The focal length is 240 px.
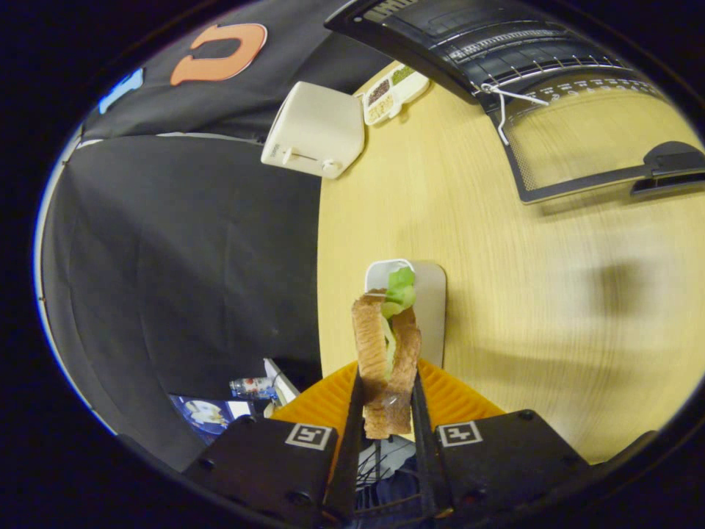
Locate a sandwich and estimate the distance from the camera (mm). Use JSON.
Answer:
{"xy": [385, 353], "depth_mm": 116}

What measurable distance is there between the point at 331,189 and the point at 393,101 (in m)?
0.245

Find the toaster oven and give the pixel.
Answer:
(499, 51)

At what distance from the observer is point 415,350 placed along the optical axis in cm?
11.7

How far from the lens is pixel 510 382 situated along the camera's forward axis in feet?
0.497

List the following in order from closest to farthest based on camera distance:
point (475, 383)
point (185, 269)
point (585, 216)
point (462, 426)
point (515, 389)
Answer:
point (462, 426) < point (585, 216) < point (515, 389) < point (475, 383) < point (185, 269)

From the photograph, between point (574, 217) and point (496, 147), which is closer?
point (574, 217)

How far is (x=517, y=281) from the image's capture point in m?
0.166

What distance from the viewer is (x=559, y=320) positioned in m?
0.128

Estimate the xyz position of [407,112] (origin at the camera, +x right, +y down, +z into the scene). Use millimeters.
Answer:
(76, -282, 295)

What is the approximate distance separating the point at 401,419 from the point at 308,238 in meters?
0.854

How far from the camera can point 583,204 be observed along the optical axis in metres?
0.114

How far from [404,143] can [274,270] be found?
0.691 metres

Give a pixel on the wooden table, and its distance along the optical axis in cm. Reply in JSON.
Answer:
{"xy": [572, 294], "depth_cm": 12.2}

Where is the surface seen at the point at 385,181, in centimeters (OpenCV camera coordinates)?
(4.5, -14.1, 32.6)

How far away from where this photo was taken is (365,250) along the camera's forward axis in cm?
35.0

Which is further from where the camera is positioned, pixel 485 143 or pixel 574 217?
pixel 485 143

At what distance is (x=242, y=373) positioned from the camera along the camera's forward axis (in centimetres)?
76.7

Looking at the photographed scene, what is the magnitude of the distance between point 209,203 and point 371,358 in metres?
0.835

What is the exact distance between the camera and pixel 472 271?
0.204m
